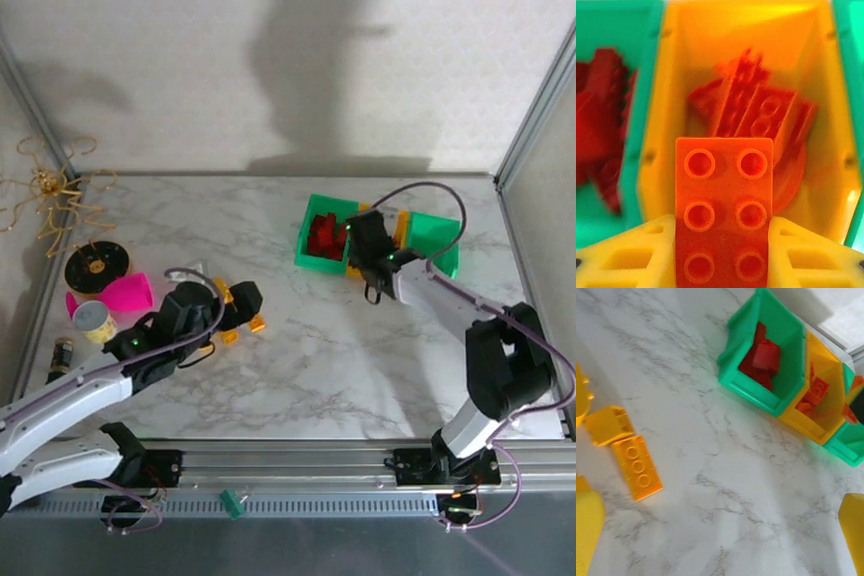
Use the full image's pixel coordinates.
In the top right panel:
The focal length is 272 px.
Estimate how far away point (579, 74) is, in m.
0.24
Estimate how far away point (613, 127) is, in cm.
21.2
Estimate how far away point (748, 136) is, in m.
0.19
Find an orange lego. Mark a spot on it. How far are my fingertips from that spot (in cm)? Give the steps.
Where the fingertips would meet: at (721, 233), depth ≈ 9.3 cm
Orange lego: at (725, 209), depth ≈ 8.4 cm
Forward = object depth - fingertip depth = 8.4 - 9.3 = -0.9 cm
Right of the fingertips ≈ 0.1 cm
Down from the fingertips ≈ -1.1 cm
Straight-line distance = √(forward² + right² + down²) = √((-0.9)² + 0.1² + (-1.1)²) = 1.4 cm
